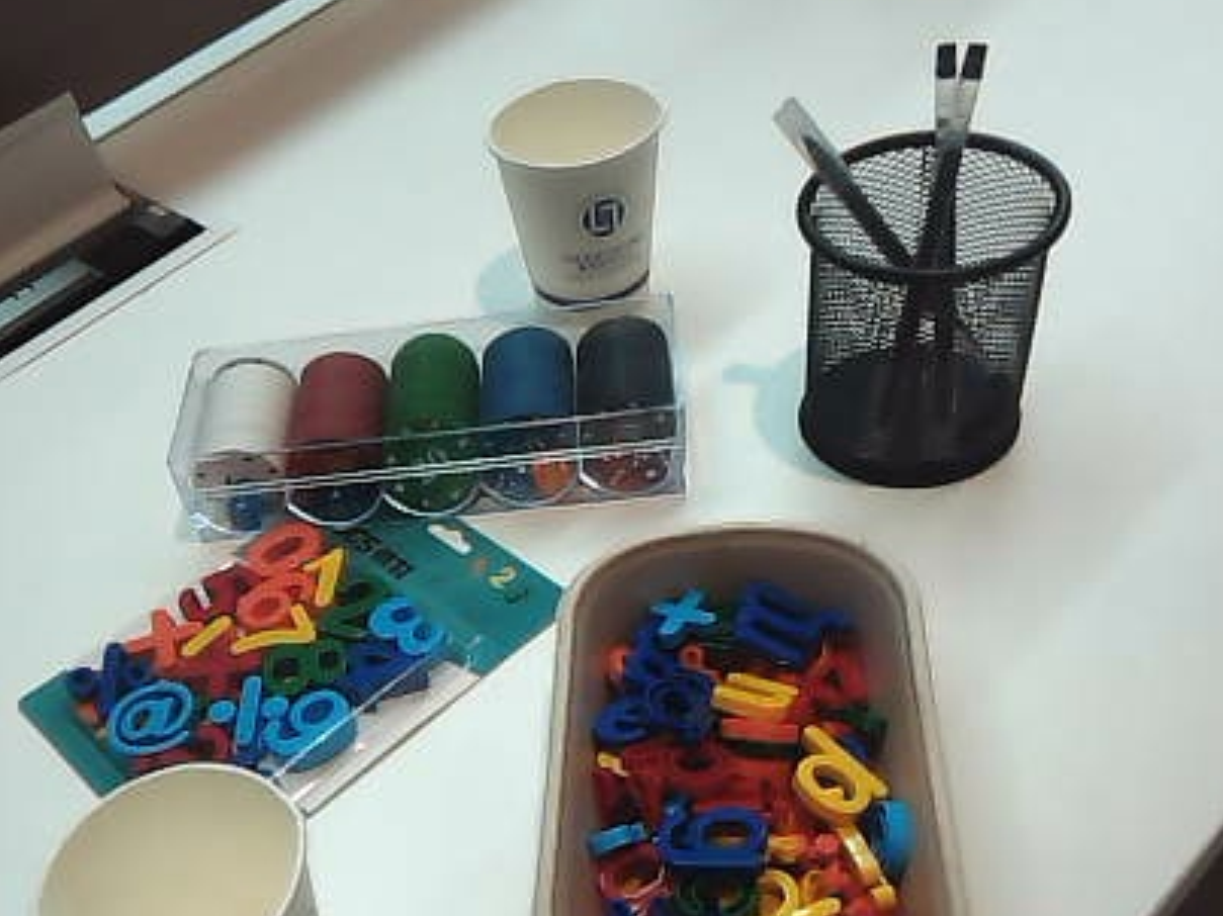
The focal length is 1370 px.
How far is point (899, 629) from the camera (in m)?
0.43
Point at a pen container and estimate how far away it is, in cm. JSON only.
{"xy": [927, 313], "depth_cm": 47.3}
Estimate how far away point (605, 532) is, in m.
0.54
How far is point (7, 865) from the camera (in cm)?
48.3
